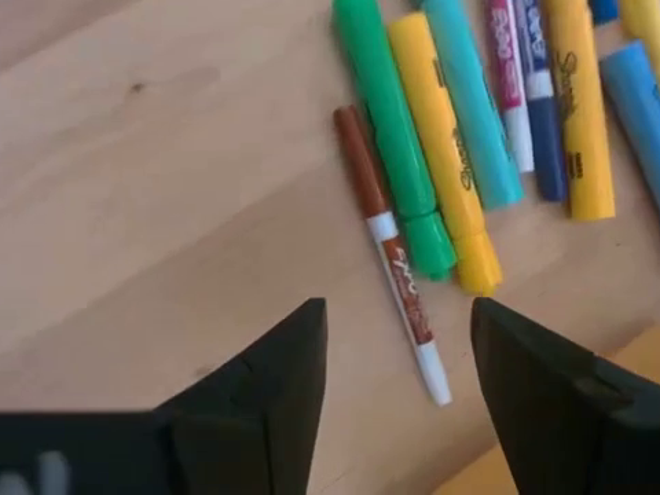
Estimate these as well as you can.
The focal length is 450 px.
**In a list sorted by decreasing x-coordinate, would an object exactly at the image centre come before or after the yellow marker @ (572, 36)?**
after

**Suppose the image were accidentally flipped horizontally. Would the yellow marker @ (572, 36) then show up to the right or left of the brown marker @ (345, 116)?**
left

